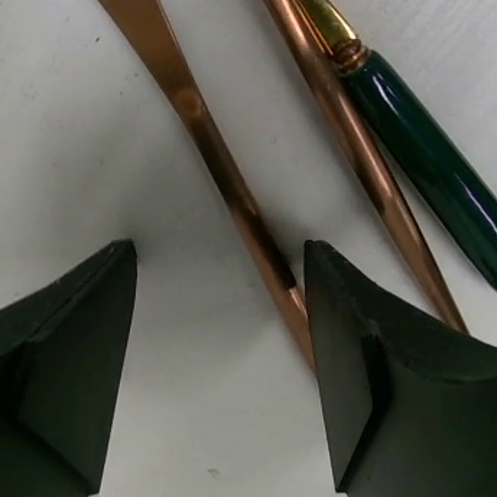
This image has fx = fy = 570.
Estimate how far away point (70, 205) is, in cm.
14.2
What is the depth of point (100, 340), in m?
0.11
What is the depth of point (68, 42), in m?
0.12
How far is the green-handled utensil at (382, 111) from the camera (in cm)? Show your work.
Real size ≈ 1.2 cm
Endpoints: (367, 124), (410, 90)
Apparent size = sqrt((410 - 367)^2 + (124 - 90)^2) = 55 px
Depth = focal length * real size / apparent size = 570 * 1.2 / 55 = 12.4 cm
